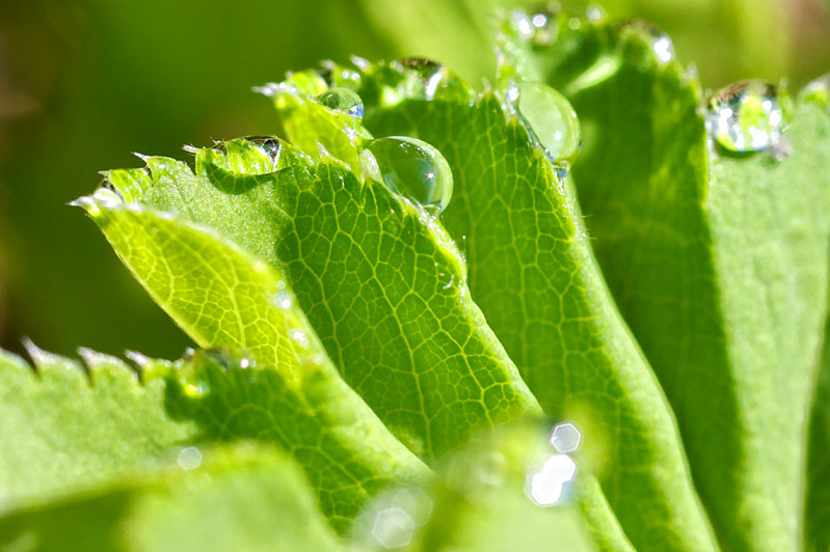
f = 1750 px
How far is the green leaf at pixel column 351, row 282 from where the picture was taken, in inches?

2.2 in

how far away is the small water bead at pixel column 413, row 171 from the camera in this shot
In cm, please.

5.8 cm

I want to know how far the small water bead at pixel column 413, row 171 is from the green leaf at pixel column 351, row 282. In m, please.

0.005 m

